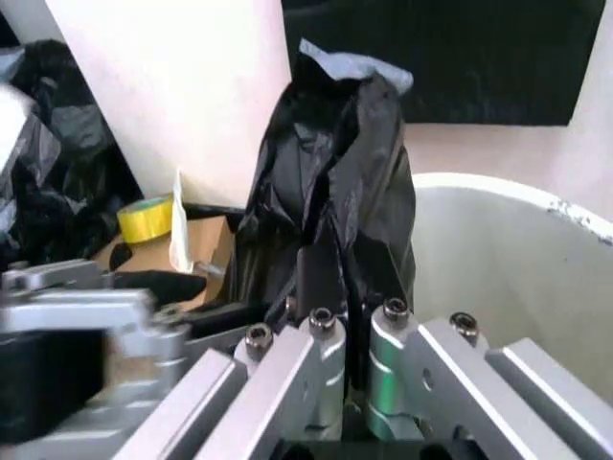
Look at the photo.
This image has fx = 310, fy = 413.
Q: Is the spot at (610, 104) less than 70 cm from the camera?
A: yep
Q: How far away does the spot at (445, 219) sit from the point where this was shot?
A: It's about 23.9 cm away.
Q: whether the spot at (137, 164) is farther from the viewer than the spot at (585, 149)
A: yep
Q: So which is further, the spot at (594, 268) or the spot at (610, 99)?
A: The spot at (610, 99) is more distant.
